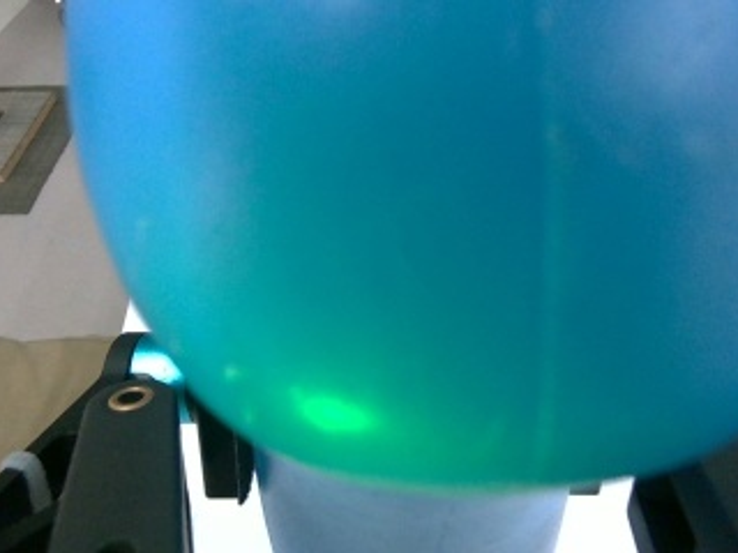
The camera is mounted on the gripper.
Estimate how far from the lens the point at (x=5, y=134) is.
1.44 metres

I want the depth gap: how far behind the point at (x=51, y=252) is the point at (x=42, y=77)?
0.51 metres

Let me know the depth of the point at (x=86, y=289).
1.11 metres

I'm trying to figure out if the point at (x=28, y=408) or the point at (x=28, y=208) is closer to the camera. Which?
the point at (x=28, y=408)

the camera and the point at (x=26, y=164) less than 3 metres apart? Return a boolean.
true

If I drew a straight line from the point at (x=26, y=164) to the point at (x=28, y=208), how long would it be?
0.20 metres

